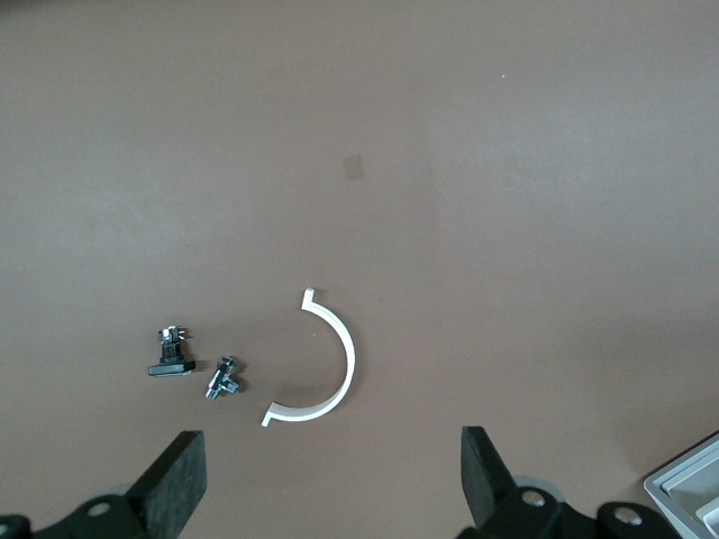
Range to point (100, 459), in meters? 0.621m
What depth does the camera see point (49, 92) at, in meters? 0.575m
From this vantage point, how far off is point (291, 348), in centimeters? 58.7cm
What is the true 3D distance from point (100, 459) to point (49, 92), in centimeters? 51.3cm
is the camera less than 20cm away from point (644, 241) no
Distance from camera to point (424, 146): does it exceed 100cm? no
